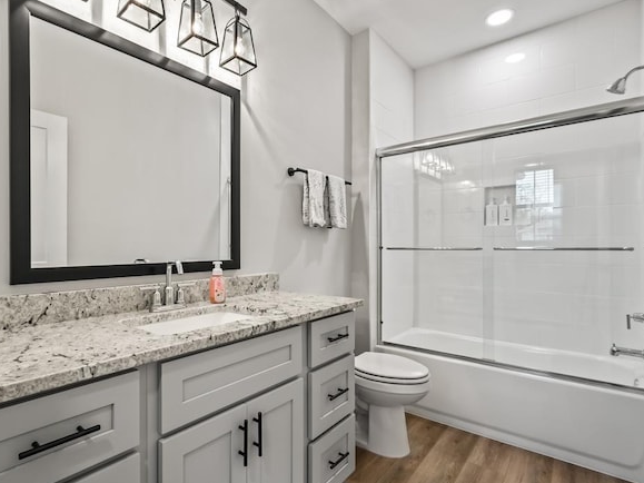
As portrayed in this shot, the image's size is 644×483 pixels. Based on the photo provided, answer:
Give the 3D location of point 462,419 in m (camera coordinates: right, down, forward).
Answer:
(0.85, 1.07, 2.22)

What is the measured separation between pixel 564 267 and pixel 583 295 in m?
0.21

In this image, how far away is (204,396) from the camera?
1005 mm

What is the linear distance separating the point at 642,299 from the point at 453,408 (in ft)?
4.26

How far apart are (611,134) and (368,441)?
2.40m

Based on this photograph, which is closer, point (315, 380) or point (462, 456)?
point (315, 380)

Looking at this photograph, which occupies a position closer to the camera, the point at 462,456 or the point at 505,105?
the point at 462,456

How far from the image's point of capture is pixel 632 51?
2.35 m

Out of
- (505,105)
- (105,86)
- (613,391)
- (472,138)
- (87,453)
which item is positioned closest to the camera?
(87,453)

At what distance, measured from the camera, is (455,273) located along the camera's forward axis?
2862mm

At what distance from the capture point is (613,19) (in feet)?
7.86

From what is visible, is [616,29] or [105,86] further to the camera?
[616,29]

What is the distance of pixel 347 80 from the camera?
2.60 m

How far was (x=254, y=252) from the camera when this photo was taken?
189cm

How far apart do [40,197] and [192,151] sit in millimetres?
623

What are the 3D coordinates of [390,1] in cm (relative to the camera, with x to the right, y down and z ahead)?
(43, -151, 232)

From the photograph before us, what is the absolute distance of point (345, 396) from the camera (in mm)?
1586

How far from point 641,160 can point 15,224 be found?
3048mm

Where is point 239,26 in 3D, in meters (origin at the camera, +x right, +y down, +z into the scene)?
(-0.38, -0.99, 1.69)

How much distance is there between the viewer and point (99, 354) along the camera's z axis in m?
0.83

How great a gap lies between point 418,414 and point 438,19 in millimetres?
2659

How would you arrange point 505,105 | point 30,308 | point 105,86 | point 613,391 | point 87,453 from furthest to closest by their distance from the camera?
1. point 505,105
2. point 613,391
3. point 105,86
4. point 30,308
5. point 87,453

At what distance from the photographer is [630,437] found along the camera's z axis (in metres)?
1.74
